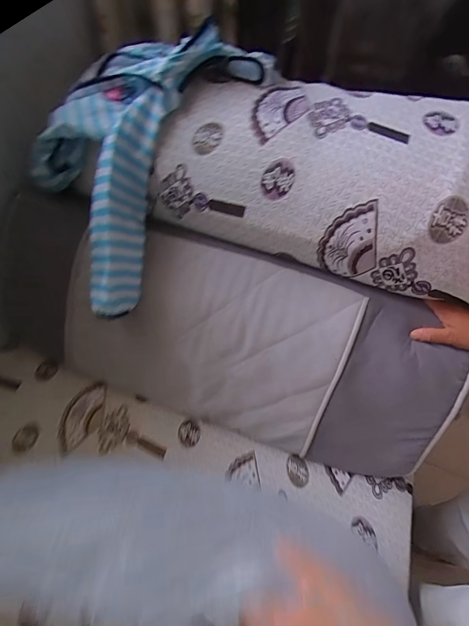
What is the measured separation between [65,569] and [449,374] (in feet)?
1.770

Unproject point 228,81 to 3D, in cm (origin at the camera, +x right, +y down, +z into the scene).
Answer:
(-1.0, -39.1, 55.4)

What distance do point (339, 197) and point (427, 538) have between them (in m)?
0.777

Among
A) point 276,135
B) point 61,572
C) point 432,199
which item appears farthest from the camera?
point 276,135

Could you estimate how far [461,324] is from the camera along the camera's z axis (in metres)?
0.491

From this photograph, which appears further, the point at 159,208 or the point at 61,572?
the point at 159,208

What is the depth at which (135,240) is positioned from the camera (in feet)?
1.810

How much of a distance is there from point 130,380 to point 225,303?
278 mm

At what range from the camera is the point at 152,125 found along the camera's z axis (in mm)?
514

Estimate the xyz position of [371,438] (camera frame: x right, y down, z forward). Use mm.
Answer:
(234, 213, 560)

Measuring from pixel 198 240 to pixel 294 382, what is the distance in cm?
30.6

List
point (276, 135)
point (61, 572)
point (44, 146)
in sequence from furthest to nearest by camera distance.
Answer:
point (44, 146)
point (276, 135)
point (61, 572)

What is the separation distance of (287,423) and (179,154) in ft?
1.639

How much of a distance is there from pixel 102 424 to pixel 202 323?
1.020ft

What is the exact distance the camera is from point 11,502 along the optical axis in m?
0.349

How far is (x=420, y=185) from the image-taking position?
1.422 ft

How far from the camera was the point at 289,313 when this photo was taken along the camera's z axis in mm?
554

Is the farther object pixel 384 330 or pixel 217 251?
pixel 217 251

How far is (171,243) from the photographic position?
58.7cm

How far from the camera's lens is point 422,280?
1.560 feet

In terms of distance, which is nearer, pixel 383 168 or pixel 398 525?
pixel 383 168

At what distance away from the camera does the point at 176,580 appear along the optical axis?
0.293 meters

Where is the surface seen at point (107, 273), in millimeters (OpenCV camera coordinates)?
(-202, -63, 522)
